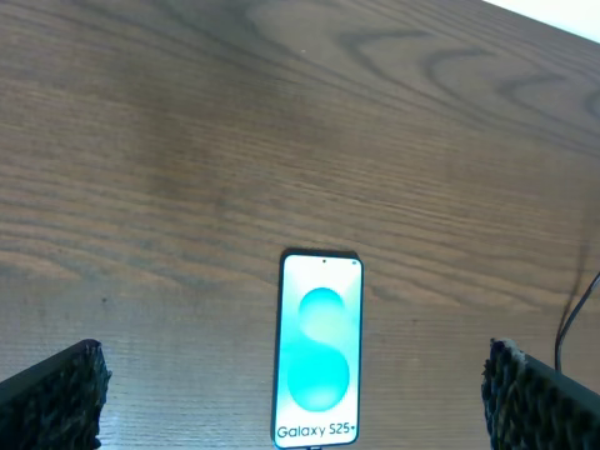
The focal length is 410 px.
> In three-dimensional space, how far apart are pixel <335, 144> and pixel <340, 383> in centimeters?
About 21.2cm
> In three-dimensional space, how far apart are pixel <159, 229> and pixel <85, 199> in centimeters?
About 5.7cm
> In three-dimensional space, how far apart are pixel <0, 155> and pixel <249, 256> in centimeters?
About 19.5cm
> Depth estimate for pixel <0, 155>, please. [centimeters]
About 29.1cm
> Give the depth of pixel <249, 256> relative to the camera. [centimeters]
About 34.0cm
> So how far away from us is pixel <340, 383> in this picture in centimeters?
About 34.1cm
